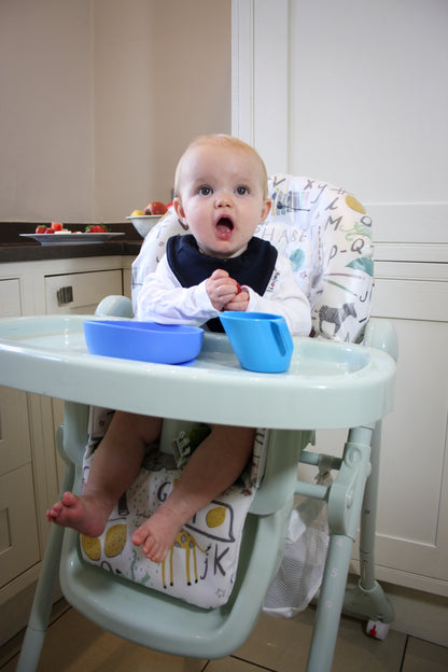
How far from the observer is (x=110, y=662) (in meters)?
1.28

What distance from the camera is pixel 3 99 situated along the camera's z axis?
1.77m

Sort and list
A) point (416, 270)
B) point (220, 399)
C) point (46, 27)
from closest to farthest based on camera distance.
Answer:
point (220, 399), point (416, 270), point (46, 27)

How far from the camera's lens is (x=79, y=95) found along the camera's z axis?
210cm

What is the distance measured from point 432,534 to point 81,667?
37.1 inches

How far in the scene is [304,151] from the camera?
1.35 m

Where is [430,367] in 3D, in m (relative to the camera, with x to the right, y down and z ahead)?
(0.52, 0.08, 1.32)

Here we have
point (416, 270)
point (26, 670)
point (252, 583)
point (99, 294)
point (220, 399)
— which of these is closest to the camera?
point (220, 399)

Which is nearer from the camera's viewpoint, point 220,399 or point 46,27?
point 220,399

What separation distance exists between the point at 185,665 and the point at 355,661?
427 mm

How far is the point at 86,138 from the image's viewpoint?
216cm

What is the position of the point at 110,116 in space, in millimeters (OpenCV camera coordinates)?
(-467, -900, 2148)

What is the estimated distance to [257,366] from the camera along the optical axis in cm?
65

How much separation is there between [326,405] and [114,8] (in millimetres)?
2150

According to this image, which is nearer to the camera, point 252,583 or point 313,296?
point 252,583

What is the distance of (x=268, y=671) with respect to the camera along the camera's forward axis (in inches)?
50.0

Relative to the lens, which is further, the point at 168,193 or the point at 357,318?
the point at 168,193

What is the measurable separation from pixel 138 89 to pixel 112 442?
171cm

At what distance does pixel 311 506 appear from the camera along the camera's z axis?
1.01 m

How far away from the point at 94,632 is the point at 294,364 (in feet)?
3.59

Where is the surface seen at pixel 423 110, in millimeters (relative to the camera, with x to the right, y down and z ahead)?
(470, -530, 1229)

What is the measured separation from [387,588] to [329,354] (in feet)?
3.52

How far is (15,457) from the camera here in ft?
4.29
